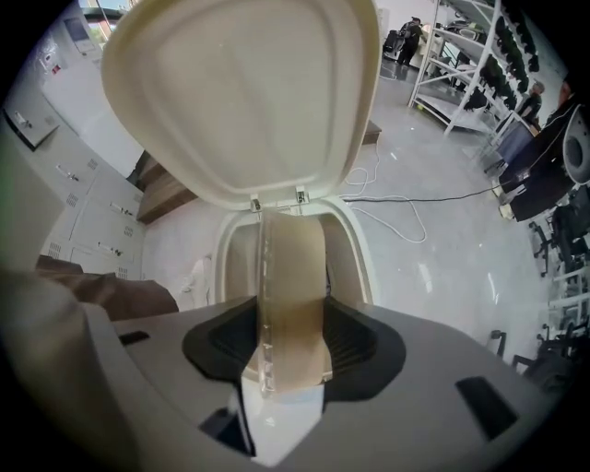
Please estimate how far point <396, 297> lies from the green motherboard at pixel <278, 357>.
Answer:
no green motherboard in this image
What is the distance between the camera and point <412, 192>?
Answer:
24.6 inches
What is the distance between the camera and point <371, 187>?
Answer:
26.0 inches
Where in the image can you see the open trash bin?
Answer:
<355, 254>
